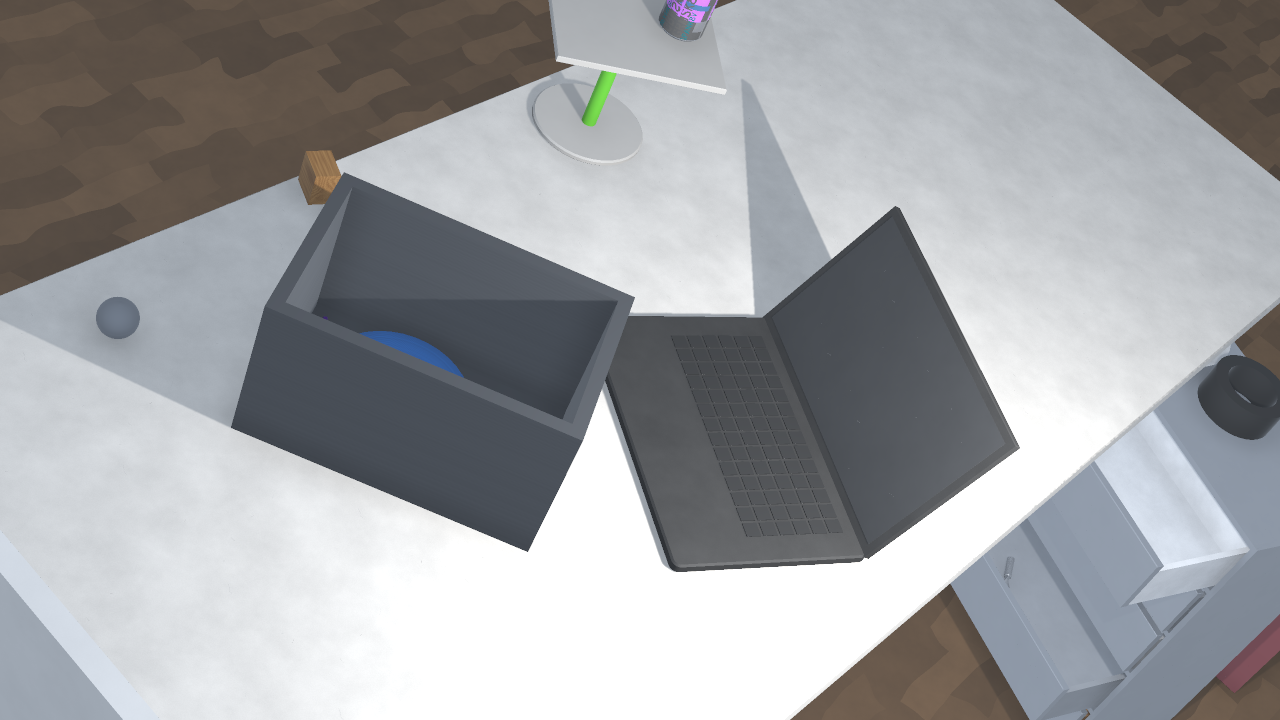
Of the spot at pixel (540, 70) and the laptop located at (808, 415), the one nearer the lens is the laptop located at (808, 415).
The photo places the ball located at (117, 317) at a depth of 1.7 m.
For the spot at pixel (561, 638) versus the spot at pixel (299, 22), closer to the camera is the spot at pixel (561, 638).
